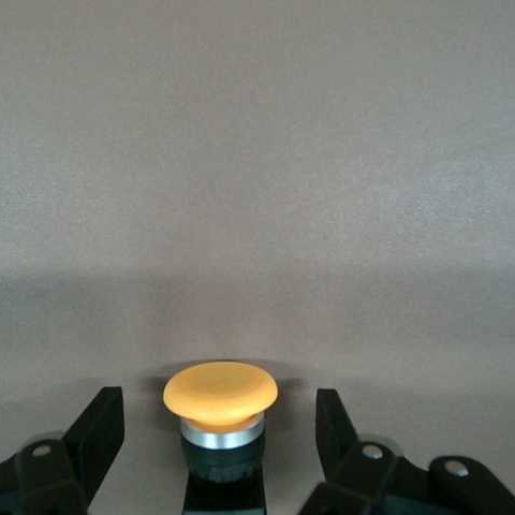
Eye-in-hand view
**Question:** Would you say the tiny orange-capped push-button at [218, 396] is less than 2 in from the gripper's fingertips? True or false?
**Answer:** True

